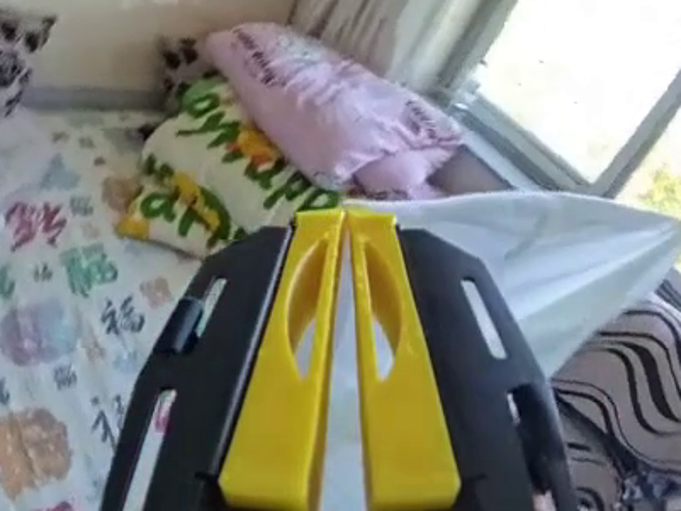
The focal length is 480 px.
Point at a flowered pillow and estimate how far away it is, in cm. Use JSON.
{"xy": [208, 177], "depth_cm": 133.0}
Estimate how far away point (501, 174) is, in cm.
142.1
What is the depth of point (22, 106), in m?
1.41
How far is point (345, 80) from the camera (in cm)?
145.0
